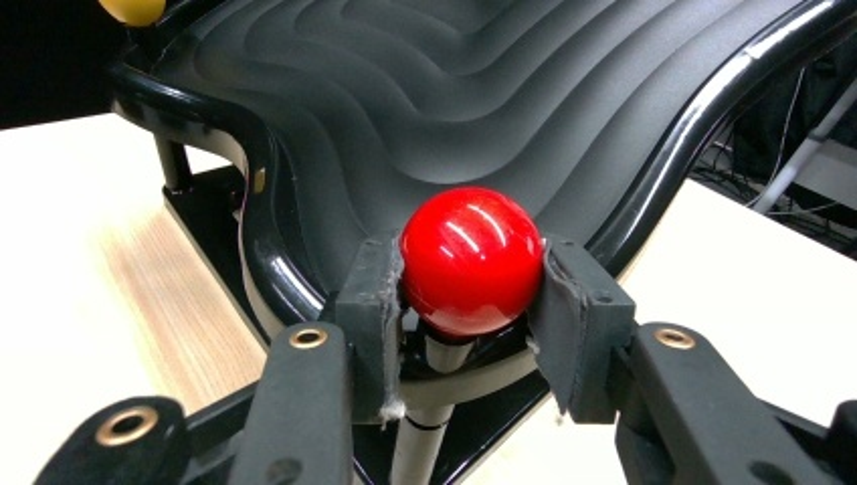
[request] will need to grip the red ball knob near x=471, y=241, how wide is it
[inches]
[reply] 1.1 inches
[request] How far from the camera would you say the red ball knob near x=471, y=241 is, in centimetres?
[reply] 8.3 centimetres
